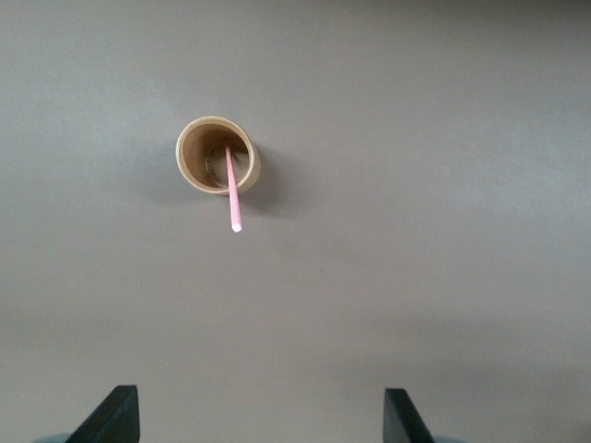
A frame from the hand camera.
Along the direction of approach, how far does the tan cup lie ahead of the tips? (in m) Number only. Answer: 0.332
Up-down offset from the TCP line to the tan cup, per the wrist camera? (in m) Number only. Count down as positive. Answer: -0.151
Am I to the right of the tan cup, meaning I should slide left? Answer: yes
